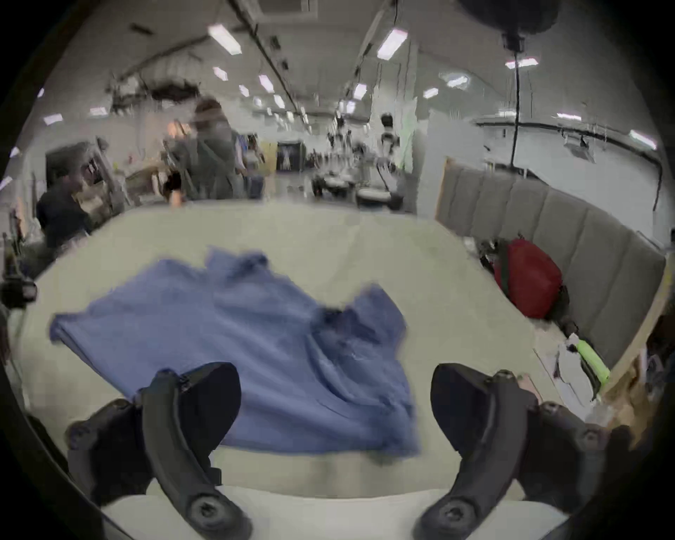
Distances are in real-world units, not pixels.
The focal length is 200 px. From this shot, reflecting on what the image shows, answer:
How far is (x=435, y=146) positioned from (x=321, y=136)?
5313mm

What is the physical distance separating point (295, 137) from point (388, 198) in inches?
223.09

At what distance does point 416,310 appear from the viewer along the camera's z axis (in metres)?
0.361

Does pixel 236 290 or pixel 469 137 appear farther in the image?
pixel 469 137

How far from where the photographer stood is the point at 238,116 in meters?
5.215

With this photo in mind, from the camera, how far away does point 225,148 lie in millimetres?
935

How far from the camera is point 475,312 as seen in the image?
369mm

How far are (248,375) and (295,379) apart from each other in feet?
0.195

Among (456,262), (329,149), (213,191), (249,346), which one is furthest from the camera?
(329,149)

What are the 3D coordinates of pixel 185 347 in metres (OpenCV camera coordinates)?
(-0.217, 0.110, 0.219)

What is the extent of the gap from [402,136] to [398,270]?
3493 mm

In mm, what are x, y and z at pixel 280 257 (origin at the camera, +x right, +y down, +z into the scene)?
(-140, -31, 476)

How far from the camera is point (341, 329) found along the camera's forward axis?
0.865 feet

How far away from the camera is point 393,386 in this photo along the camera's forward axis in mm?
206

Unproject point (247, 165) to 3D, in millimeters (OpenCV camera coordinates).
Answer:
(-700, -814, 1323)

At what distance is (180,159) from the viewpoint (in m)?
0.872

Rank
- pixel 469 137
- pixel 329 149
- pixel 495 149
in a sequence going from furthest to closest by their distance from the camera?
1. pixel 495 149
2. pixel 329 149
3. pixel 469 137

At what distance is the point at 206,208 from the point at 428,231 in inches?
41.65

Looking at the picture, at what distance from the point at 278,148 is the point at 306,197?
13.207ft

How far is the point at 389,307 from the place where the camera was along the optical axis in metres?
0.318

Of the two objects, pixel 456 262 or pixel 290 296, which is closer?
pixel 290 296

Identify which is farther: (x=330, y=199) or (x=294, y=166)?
(x=294, y=166)

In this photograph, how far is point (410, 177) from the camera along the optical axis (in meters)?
3.051
